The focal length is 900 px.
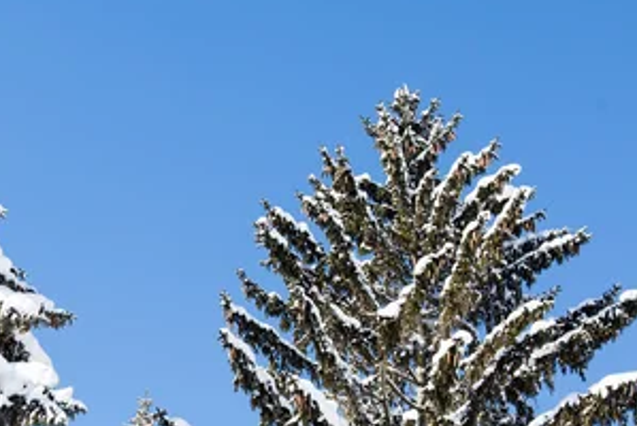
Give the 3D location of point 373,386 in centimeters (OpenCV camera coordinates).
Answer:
(74, 233, 1208)

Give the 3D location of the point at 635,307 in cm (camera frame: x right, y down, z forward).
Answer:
(385, 118, 1149)

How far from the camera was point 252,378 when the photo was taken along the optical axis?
1035 cm

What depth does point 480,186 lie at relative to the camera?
13.9 meters

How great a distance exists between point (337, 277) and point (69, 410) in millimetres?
4430

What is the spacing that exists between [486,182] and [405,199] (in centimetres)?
131

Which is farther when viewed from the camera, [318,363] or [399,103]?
[399,103]

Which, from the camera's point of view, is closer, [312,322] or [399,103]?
[312,322]

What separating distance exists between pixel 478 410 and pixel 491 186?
389cm

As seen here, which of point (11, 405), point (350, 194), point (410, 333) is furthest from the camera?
point (350, 194)

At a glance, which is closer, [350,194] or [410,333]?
[410,333]

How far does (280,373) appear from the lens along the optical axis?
10881 mm

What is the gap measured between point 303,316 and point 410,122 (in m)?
6.16

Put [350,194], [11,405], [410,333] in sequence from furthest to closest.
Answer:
[350,194]
[410,333]
[11,405]

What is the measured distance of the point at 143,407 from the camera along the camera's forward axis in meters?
23.1

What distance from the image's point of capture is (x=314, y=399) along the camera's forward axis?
32.0 feet

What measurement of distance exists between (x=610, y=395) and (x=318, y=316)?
132 inches

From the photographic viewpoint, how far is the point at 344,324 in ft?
39.8

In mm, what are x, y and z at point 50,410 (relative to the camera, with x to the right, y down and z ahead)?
(-3012, 2214, 9719)

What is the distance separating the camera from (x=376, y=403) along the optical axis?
39.2 feet

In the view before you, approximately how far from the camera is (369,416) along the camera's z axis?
11612 millimetres

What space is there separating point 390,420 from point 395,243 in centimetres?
333

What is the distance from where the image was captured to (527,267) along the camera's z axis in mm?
14074
